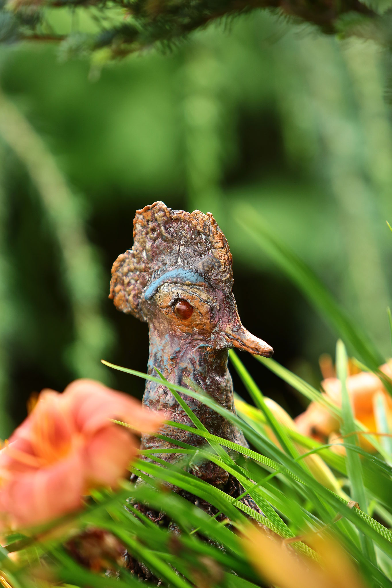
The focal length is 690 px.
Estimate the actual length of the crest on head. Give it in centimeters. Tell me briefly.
9.1 centimeters.
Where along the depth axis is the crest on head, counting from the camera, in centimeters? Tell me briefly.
52.8 centimeters, roughly.
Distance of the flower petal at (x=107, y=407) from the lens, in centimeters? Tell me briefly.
37.5 centimeters from the camera.
